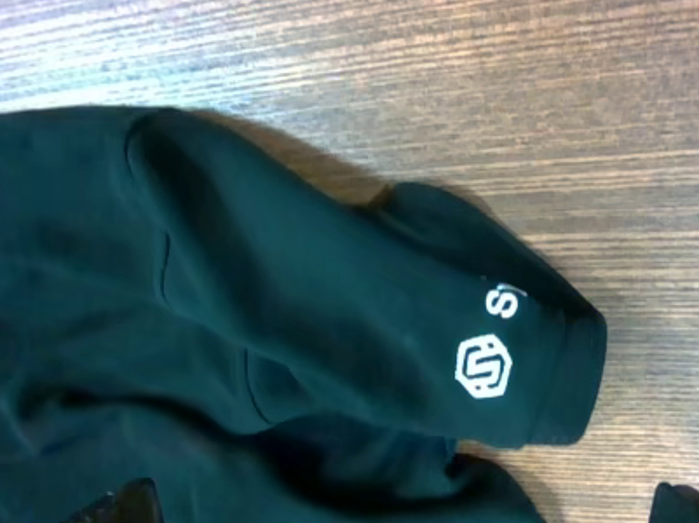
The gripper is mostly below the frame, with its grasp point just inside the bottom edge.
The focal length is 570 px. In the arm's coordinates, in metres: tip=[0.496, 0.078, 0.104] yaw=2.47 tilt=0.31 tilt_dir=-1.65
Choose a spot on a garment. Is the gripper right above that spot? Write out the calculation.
Garment: pixel (236, 339)
Going straight down, the gripper lands at: (464, 373)
Gap right in the image ~ -0.072 m
Gap up in the image ~ 0.008 m
Image right, in the arm's axes = (cos(yaw), sin(yaw)) = (cos(2.47), sin(2.47)) = (-0.783, 0.622)
Image up, in the arm's axes = (-sin(yaw), cos(yaw)) = (-0.622, -0.783)
Move = gap right * image right + gap up * image up = -0.072 * (-0.783, 0.622) + 0.008 * (-0.622, -0.783) = (0.051, -0.051) m
Target = tip + move = (0.496, 0.078) + (0.051, -0.051) = (0.547, 0.027) m
Distance to move = sqrt(0.051**2 + (-0.051)**2) = 0.072 m
Lined up (within 0.02 m)? 0.072 >= 0.02, so no
